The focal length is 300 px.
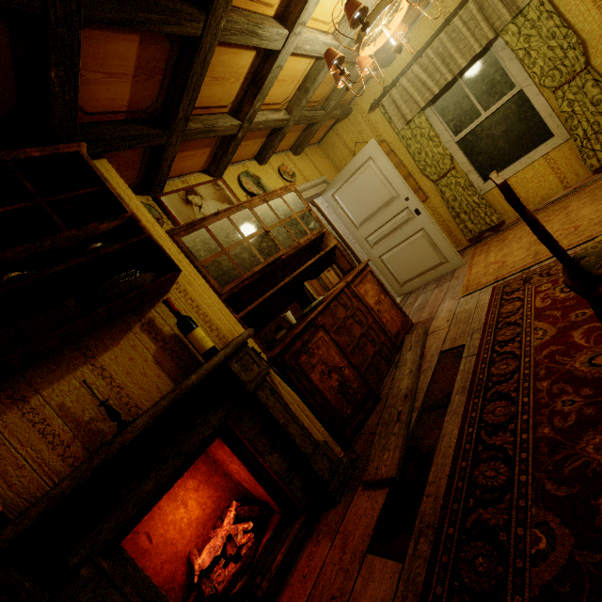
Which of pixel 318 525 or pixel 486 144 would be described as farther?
pixel 486 144

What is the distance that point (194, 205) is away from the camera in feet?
10.4

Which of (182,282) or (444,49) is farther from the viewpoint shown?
(444,49)

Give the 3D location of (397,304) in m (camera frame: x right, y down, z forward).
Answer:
(1.14, 0.04, 3.55)

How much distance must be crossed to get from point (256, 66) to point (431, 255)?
3.12 meters

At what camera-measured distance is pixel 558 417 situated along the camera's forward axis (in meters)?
1.42

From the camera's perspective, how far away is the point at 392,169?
4.00 m

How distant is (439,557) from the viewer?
49.4 inches

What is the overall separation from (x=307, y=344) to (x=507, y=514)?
1567 mm

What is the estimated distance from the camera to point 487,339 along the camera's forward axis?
2.33 meters

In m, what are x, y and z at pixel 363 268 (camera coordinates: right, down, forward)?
(0.72, -0.37, 3.47)

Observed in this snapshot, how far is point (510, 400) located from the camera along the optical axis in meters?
1.69

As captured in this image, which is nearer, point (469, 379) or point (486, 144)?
point (469, 379)

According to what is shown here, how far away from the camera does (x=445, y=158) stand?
4.26 m

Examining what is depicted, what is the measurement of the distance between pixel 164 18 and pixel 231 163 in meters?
2.17

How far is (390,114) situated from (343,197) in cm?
129

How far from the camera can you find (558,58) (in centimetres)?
327

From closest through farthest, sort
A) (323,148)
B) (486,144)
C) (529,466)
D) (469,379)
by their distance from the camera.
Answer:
1. (529,466)
2. (469,379)
3. (486,144)
4. (323,148)

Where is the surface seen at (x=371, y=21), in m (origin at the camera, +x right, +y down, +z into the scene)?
(0.52, -2.06, 2.21)

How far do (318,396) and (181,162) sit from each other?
8.57ft

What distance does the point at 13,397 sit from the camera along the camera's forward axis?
142cm

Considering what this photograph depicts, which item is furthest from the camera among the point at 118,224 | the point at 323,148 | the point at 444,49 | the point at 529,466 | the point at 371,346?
the point at 323,148

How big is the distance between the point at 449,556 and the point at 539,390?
959 mm
